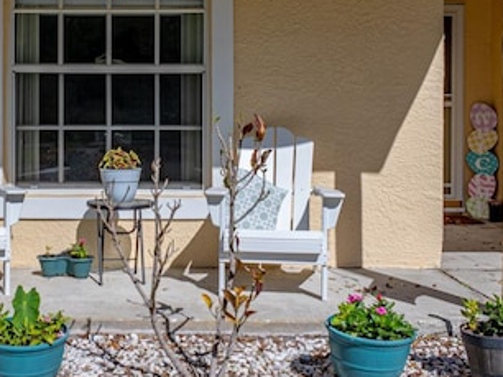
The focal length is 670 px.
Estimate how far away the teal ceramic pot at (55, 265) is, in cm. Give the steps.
Endpoints: (37, 259), (69, 259)
Physical size ≈ 22.3 cm
Size in the image = 69 − 37 = 32 px
Distance = focal length × physical size / size in the image = 670 × 22.3 / 32 = 466.9 cm
